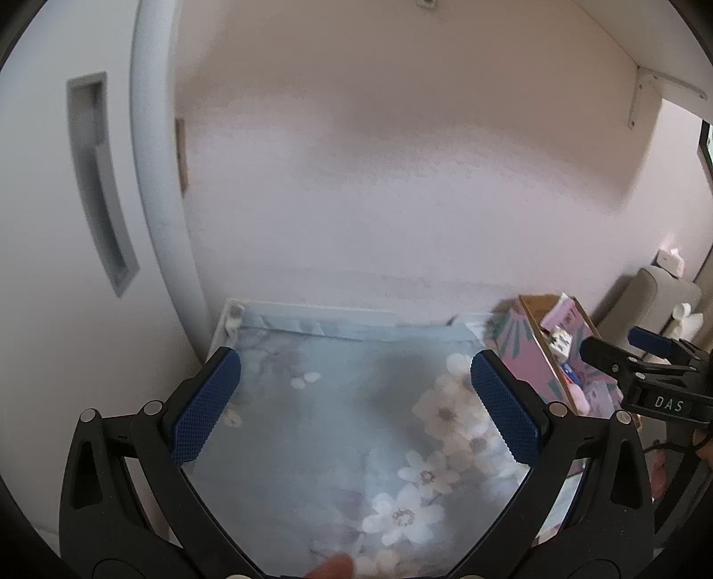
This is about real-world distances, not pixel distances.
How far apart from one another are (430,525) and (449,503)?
0.143ft

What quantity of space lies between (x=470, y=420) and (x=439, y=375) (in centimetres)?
9.9

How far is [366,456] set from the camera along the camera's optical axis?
12.84 inches

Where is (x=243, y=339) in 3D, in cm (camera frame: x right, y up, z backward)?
(-19.1, -7.5, -43.5)

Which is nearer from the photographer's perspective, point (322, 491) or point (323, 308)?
point (322, 491)

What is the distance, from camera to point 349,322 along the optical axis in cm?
45.7

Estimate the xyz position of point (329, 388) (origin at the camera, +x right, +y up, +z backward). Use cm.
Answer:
(-4.2, -14.2, -40.1)

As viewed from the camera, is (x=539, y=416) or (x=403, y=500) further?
(x=403, y=500)

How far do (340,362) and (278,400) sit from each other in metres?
0.120

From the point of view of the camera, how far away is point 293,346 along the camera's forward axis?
44.6cm

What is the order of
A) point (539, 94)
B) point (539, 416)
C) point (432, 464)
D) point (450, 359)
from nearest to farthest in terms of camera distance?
point (539, 416)
point (539, 94)
point (432, 464)
point (450, 359)

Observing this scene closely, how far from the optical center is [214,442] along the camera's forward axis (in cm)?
29.9

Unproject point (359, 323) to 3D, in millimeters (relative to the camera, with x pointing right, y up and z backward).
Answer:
(5, -48, -462)

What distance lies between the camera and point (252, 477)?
0.277 m

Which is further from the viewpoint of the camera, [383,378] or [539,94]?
[383,378]

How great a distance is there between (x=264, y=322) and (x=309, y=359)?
10.0 centimetres

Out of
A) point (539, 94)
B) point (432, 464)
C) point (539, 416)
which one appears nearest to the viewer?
point (539, 416)

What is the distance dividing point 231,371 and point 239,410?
12.07 inches

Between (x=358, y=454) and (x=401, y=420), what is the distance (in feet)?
0.281

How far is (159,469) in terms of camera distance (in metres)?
0.043

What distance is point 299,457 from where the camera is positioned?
31.1 cm

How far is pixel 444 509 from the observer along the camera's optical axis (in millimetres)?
273

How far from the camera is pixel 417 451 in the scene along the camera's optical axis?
340 mm
